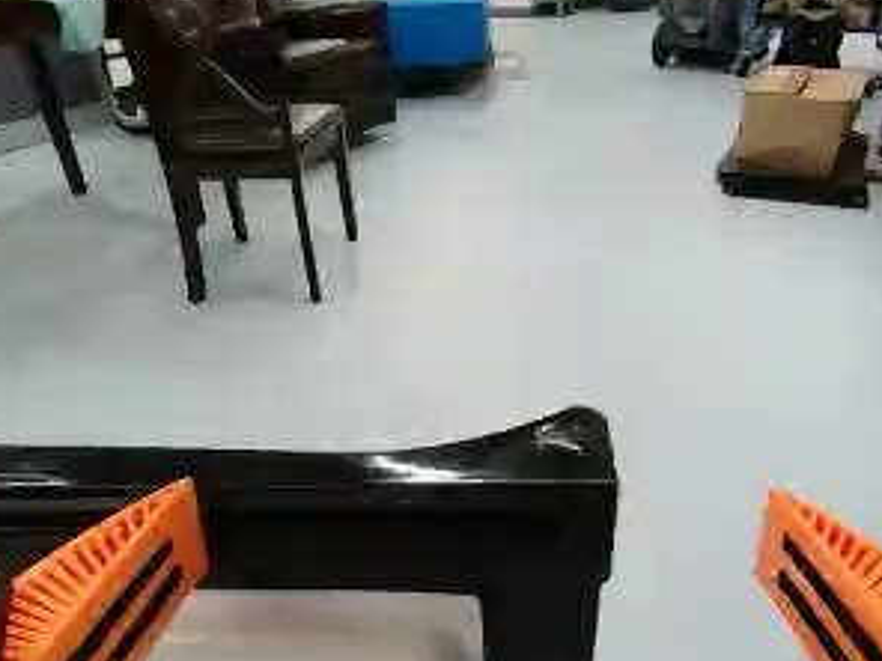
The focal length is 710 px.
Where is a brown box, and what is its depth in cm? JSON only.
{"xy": [800, 111], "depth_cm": 262.4}
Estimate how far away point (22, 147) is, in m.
3.468
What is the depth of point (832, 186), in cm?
254.9
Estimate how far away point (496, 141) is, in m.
3.328
